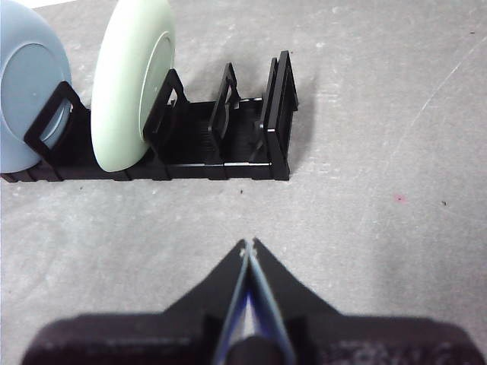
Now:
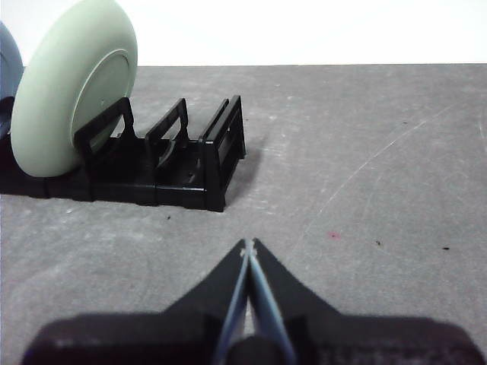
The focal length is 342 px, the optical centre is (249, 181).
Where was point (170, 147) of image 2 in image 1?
[225, 116]
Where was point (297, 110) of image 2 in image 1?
[345, 29]
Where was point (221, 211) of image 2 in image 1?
[287, 179]
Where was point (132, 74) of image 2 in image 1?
[172, 46]
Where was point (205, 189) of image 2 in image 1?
[270, 163]
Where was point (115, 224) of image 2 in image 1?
[197, 203]
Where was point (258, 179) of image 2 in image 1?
[316, 135]
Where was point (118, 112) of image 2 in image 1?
[169, 89]
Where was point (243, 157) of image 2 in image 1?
[296, 109]
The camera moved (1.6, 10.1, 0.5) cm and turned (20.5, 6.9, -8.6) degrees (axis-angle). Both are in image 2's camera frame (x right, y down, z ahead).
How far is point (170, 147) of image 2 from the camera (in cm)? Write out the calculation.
Same point in image 1: (225, 116)
Lens distortion: small
Corrected for the turn = (225, 116) rotated by (-20.5, -6.9, 8.6) degrees = (184, 233)
Disparity in y = 233 - 147 = 86 px
Pixels from centre = 233 - 181 = 52 px
Depth = (focal length * move down - pixels from centre * move ahead) / disparity = (342 * 10.1 - 52 * 0.5) / 86 = (3454.2 - 26) / 86 = 3428.2 / 86 = 39.9 cm
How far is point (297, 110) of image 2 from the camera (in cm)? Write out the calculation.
Same point in image 1: (345, 29)
Lens distortion: small
Corrected for the turn = (345, 29) rotated by (-20.5, -6.9, 8.6) degrees = (307, 173)
Disparity in y = 173 - 110 = 63 px
Pixels from centre = 173 - 181 = -8 px
Depth = (focal length * move down - pixels from centre * move ahead) / disparity = (342 * 10.1 - (-8) * 0.5) / 63 = (3454.2 - (-4)) / 63 = 3458.2 / 63 = 54.9 cm
